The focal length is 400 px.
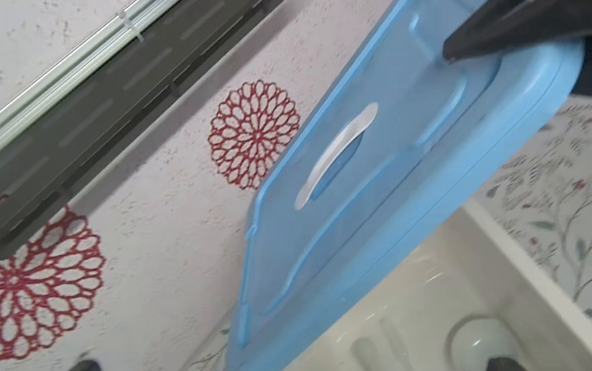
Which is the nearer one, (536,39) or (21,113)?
(536,39)

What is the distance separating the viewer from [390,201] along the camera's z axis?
0.23m

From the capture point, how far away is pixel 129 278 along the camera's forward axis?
0.60 m

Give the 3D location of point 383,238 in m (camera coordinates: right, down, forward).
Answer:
(0.048, 0.027, 0.225)

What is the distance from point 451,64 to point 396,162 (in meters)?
0.07

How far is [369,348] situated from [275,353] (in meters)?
0.28

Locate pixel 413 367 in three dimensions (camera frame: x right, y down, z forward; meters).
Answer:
(0.133, 0.192, 0.472)

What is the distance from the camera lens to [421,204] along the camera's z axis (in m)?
0.21

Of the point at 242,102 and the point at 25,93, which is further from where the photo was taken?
the point at 242,102

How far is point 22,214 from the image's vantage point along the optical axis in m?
0.39

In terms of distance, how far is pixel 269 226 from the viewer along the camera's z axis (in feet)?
1.27

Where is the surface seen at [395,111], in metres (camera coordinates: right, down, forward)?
(0.069, -0.049, 0.277)

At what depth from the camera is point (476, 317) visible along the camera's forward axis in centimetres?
46.6

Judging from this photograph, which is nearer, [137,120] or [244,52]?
[137,120]

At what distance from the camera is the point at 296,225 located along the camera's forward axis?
13.22 inches

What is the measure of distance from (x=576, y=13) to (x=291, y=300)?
217mm

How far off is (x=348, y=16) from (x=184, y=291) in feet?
1.69

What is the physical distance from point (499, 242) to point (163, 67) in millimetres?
386

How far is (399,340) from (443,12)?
36.5cm

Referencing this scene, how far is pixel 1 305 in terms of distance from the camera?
0.52 metres

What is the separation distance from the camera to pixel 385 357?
0.50 metres

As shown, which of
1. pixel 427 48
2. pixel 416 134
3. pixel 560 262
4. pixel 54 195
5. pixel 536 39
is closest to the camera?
pixel 536 39

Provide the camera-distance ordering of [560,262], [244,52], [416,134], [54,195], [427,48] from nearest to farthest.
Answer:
[416,134], [427,48], [54,195], [560,262], [244,52]
